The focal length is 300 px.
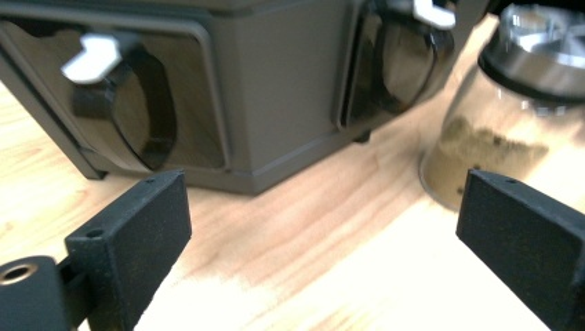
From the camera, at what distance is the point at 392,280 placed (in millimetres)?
161

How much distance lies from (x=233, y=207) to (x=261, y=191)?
21 millimetres

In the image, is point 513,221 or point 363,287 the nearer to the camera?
point 513,221

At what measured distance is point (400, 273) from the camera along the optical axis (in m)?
0.163

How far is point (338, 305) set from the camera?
152 millimetres

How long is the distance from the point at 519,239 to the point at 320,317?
0.338ft

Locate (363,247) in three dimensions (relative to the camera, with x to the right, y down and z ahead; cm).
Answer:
(4.1, 4.8, 17.4)

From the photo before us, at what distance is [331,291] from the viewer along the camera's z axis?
0.156 m

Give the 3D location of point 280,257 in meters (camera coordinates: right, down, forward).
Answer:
(-0.007, 0.051, 0.168)

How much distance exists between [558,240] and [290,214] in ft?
0.450

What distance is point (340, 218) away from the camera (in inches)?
7.33

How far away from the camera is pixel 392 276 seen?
16.2 centimetres

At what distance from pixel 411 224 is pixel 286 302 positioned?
91mm

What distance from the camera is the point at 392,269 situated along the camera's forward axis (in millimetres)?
165

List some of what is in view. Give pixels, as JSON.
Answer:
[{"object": "brown jar", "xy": [504, 130]}]

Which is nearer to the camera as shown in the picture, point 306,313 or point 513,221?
point 513,221

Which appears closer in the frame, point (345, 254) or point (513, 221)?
point (513, 221)

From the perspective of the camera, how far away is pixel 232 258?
0.546ft
